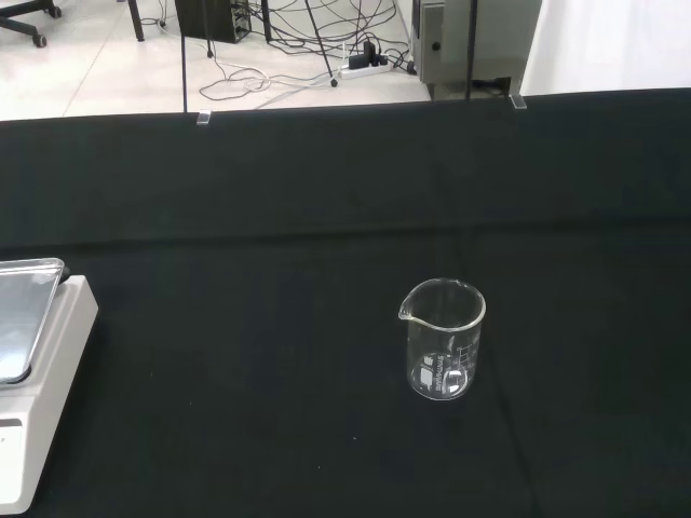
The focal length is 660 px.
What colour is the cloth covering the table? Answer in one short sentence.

The cloth is black.

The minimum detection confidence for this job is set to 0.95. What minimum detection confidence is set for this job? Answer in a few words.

A confidence of 0.95

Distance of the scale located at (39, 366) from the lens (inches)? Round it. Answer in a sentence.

In camera coordinates, the scale located at (39, 366) has a depth of 23 inches.

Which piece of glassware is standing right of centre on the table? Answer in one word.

Beaker

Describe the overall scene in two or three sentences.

An empty glass beaker stands on a table covered with a black cloth, with part of a laboratory balance at the left edge. Beyond the table, a pale floor is strewn with tangled cables, near a power strip and a grey metal cabinet.

